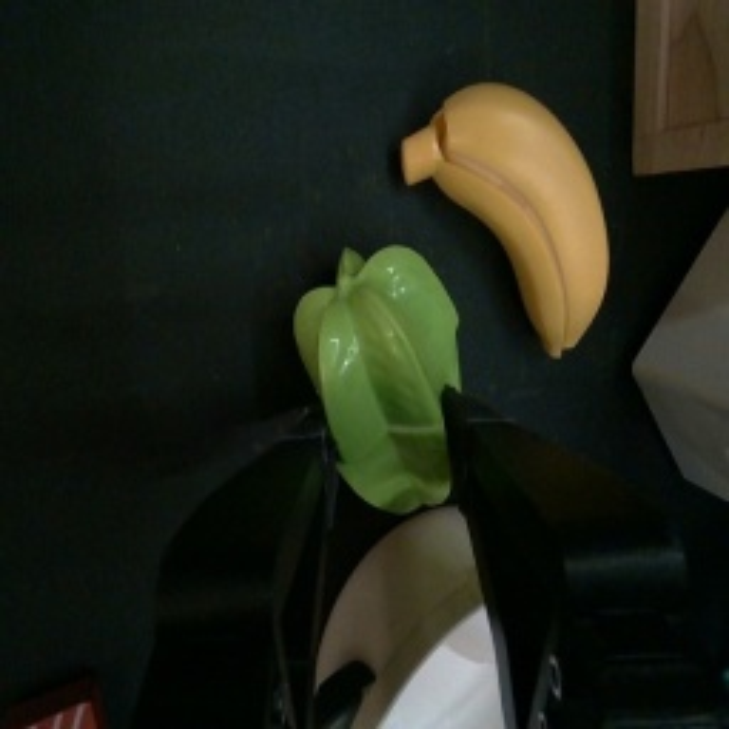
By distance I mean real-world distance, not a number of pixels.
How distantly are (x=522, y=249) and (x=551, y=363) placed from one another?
5.5 cm

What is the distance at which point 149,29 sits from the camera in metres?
0.125

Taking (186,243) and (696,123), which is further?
(696,123)

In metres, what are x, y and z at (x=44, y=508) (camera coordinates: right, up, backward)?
(-0.093, -0.031, -0.128)

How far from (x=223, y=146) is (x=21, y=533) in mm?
103

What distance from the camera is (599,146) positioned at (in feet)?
0.623

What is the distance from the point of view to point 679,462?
233 mm

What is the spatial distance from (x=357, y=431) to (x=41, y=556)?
9.7 centimetres

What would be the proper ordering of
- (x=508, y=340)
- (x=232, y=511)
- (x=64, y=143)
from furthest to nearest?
(x=508, y=340), (x=64, y=143), (x=232, y=511)

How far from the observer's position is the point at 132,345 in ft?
0.435

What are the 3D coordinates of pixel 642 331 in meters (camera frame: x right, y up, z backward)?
(0.135, 0.012, -0.215)

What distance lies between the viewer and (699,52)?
6.84 inches

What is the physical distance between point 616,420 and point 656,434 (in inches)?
1.24

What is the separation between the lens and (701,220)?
8.60 inches

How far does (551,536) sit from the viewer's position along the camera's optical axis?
2.94 inches

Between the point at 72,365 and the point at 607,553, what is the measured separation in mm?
138

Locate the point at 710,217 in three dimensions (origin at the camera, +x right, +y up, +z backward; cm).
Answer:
(17.2, 5.5, -22.0)

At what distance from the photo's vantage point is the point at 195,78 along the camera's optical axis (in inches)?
5.14

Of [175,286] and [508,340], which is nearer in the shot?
[175,286]

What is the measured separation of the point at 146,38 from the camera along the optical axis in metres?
0.125

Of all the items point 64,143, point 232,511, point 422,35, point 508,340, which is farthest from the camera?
point 508,340

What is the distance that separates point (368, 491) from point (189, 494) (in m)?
0.061

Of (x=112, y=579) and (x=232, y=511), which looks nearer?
(x=232, y=511)
